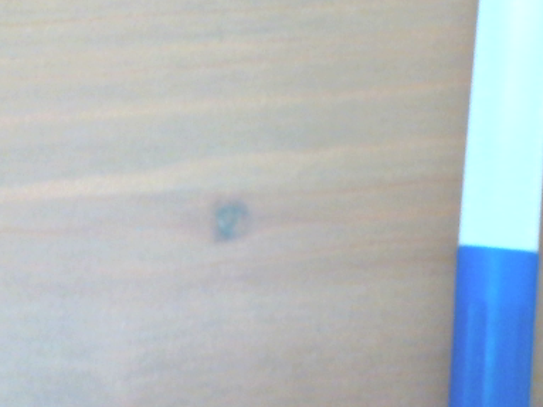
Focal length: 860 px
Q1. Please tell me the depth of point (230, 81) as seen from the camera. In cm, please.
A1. I'd say 17.8cm.

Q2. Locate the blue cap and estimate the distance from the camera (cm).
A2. (492, 353), 16.1cm

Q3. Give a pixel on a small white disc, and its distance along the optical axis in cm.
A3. I can't tell, because I don't see any small white disc.

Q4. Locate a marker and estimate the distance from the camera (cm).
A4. (516, 70), 16.4cm

